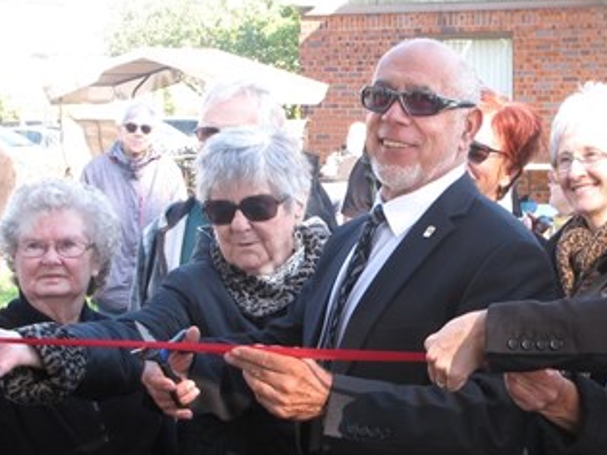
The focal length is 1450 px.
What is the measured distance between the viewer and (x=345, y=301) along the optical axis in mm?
3711

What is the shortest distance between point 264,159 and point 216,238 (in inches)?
11.4

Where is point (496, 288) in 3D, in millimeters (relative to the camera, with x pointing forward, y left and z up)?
(3463, -461, -145)

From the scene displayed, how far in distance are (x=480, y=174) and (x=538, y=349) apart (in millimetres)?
3157

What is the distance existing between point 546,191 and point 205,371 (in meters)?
16.8

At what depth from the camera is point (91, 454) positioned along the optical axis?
4297 mm

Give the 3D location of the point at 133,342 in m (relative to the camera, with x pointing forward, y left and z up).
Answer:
(3.70, 0.43, -0.29)

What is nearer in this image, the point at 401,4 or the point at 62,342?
the point at 62,342

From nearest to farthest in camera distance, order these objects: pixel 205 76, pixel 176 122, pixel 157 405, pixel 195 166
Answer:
pixel 157 405, pixel 195 166, pixel 205 76, pixel 176 122

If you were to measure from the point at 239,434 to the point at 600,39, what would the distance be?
56.3 feet

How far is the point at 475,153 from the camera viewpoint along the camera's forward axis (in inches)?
232

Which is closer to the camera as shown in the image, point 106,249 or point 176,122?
point 106,249

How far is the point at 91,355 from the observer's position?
3.96m

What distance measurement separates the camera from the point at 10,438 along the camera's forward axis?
4.26 meters

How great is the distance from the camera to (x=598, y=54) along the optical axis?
66.9 ft

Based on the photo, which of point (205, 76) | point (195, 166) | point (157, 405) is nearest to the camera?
point (157, 405)

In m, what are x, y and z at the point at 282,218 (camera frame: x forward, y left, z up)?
(4.56, 0.07, 0.03)

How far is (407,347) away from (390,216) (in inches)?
16.0

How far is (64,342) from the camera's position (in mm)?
3812

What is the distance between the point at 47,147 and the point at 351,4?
7.03 metres

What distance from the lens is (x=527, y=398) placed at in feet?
10.7

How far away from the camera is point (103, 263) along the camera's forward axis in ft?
15.3

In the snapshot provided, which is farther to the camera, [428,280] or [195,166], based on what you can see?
[195,166]
